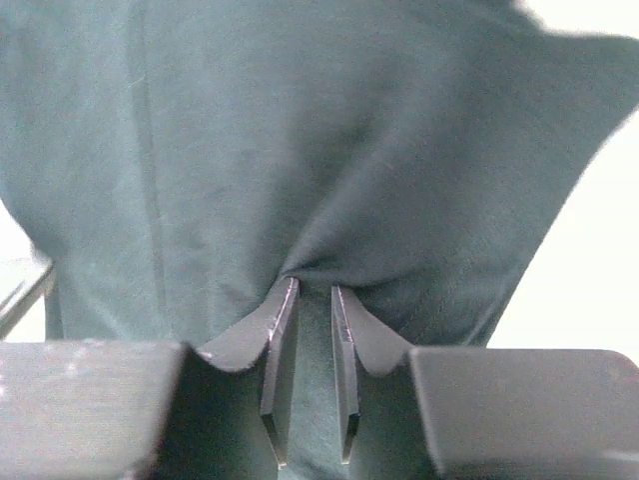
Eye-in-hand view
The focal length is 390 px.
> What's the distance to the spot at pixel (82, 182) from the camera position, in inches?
7.8 in
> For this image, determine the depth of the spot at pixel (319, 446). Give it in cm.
16.6 cm
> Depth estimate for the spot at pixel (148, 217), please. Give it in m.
0.185 m
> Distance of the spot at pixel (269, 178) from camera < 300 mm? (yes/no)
Yes
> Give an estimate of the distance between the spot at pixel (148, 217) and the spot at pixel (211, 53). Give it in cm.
8.2 cm
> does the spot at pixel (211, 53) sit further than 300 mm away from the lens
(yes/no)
No
